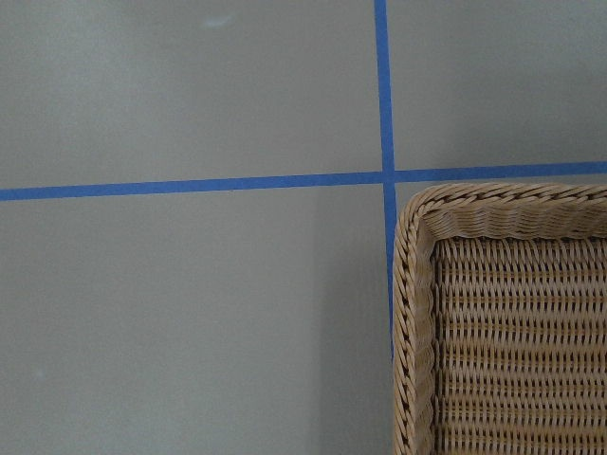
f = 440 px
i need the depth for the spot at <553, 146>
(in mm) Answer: 369
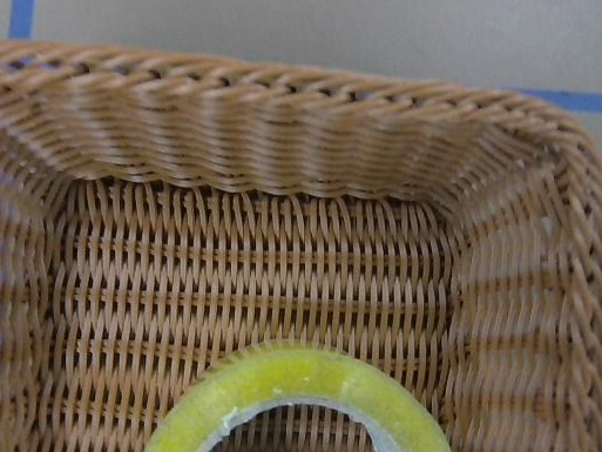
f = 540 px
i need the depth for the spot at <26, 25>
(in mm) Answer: 261
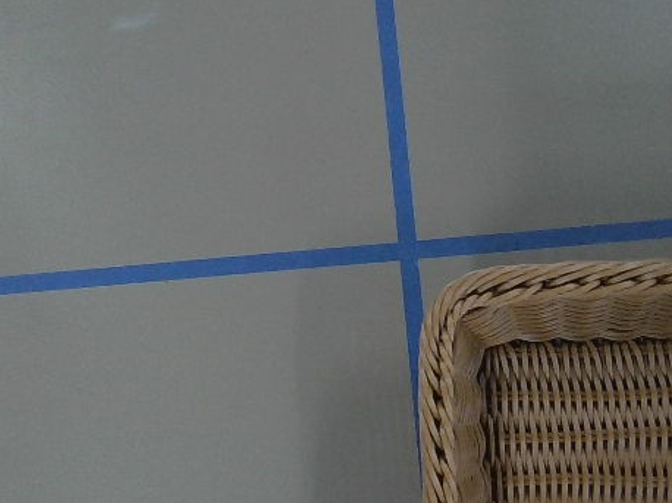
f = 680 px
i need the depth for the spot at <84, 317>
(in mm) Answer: 379
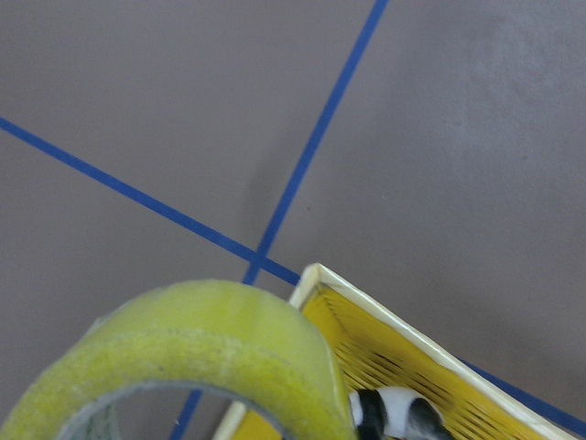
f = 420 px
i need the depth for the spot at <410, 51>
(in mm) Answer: 351
